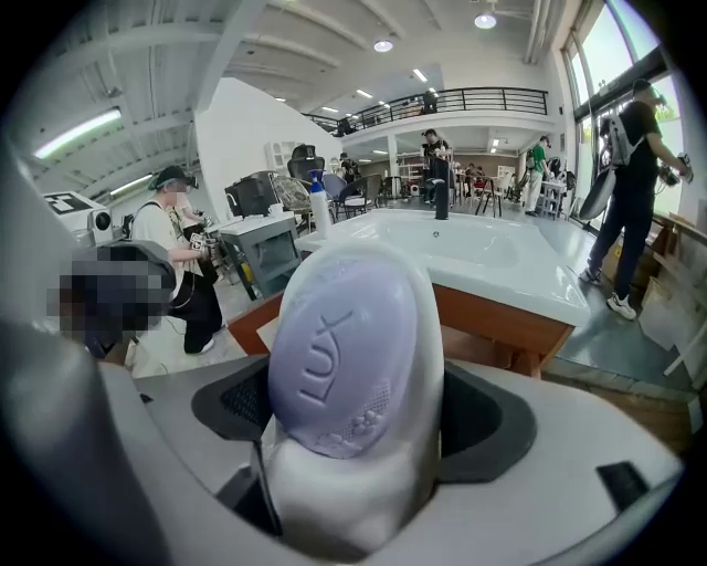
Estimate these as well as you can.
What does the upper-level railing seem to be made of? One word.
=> Metal
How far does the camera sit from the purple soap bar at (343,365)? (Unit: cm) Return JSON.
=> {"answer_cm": 5.9}
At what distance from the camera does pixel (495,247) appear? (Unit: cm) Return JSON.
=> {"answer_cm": 35.6}
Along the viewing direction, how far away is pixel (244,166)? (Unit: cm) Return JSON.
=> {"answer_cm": 255.0}
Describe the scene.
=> A gripper holds an oval, pale purple item up close in front of a white sink with a black faucet. Behind it is a large, bright indoor space with a railed upper level, tables and chairs. Several people are standing around, some of them handling equipment.
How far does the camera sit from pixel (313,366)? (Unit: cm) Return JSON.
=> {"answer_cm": 6.1}
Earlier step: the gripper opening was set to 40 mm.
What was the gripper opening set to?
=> The gripper opening was set to 40 mm.
